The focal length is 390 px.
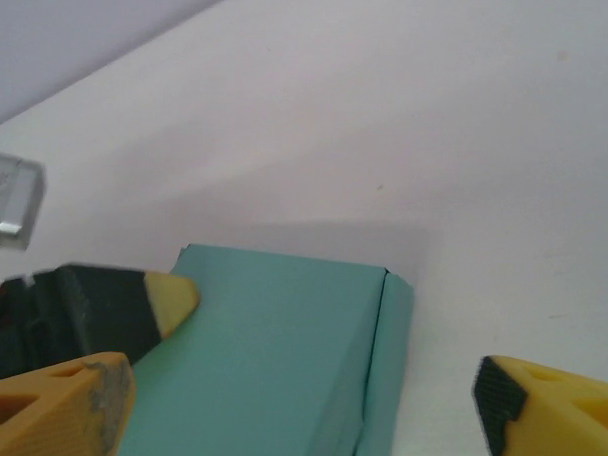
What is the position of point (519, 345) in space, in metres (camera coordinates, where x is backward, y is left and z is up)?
(-0.201, -0.112, -0.061)

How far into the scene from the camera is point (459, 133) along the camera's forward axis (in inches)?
10.16

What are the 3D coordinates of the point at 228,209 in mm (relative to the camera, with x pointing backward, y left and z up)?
(-322, 62, 15)

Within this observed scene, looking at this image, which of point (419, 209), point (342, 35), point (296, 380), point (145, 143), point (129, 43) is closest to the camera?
point (296, 380)

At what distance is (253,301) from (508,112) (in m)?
0.198

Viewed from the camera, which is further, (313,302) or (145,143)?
(145,143)

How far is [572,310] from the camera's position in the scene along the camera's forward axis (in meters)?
0.197

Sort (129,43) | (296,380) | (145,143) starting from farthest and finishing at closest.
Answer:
(129,43) → (145,143) → (296,380)

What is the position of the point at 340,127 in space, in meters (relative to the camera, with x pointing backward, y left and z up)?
(-0.302, -0.028, 0.078)

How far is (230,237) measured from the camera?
0.310 meters

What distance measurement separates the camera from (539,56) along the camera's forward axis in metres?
0.253

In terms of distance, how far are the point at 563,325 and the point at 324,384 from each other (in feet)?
0.417

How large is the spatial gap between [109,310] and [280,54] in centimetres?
28.0

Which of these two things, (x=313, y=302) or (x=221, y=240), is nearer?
(x=313, y=302)

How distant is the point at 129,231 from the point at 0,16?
29.2 cm

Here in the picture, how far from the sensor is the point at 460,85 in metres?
0.271

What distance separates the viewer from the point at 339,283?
0.649 ft

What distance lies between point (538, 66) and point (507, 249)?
126mm

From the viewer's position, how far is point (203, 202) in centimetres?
33.7

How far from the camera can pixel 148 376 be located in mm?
195

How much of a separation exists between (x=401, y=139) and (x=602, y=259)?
138 millimetres

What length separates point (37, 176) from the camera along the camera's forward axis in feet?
0.704
